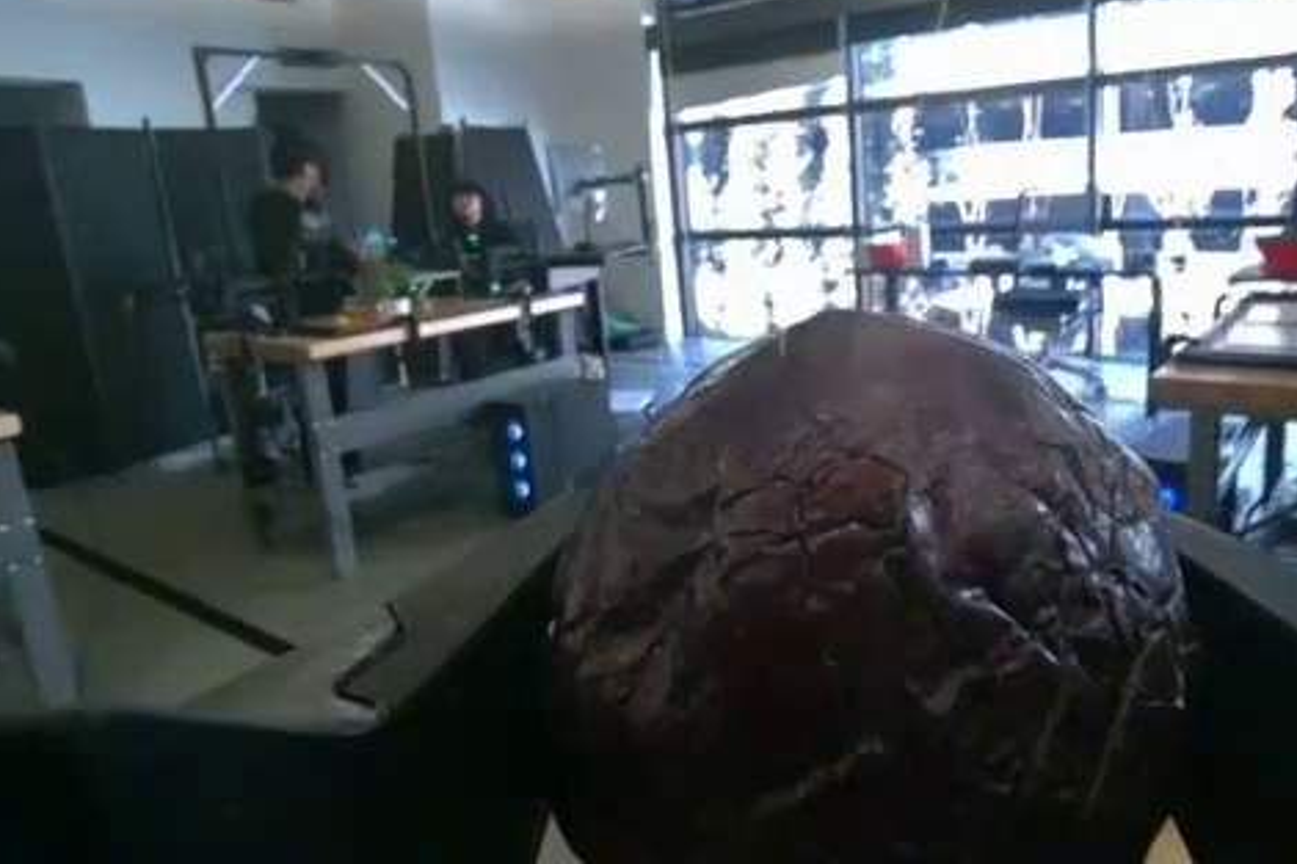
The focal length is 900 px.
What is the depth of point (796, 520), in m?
0.067
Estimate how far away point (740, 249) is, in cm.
547.1
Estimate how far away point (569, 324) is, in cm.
391.2
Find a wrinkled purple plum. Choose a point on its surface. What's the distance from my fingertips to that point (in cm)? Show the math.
Where the fingertips would meet: at (861, 531), depth ≈ 11.0 cm
Wrinkled purple plum: at (873, 644), depth ≈ 6.4 cm
Ahead = object depth - fingertip depth = 6.4 - 11.0 = -4.6 cm
Right of the fingertips ≈ -0.3 cm
Down from the fingertips ≈ 0.0 cm
Straight-line distance = √(ahead² + right² + down²) = √((-4.6)² + (-0.3)² + 0.0²) = 4.6 cm
